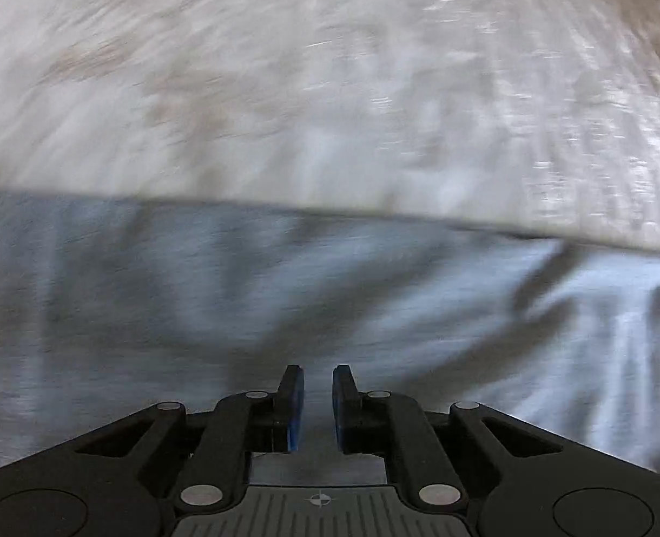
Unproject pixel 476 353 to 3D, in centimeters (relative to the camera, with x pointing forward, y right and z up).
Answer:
(19.1, 7.5, -4.3)

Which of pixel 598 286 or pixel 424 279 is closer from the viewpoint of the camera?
pixel 424 279

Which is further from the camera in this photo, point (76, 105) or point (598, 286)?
point (598, 286)

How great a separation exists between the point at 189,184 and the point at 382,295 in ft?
0.342

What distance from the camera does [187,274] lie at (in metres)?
0.163

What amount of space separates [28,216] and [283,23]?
19.2cm

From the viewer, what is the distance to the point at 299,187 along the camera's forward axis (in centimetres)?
19.3

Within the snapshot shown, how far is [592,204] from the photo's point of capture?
0.270 metres

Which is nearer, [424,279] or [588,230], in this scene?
[424,279]

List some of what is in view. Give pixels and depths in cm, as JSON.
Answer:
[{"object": "white bedspread", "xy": [269, 85], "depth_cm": 20.7}]

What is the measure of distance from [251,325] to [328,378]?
0.039 metres

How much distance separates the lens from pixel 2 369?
0.124 metres

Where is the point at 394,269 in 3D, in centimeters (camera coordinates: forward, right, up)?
(19.3, 3.1, -0.1)

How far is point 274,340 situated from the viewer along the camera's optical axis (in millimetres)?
166

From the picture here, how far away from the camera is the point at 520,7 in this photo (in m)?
0.351

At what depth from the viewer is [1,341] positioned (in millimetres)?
128

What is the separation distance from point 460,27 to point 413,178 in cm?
18.8

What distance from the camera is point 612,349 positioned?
22.5 cm
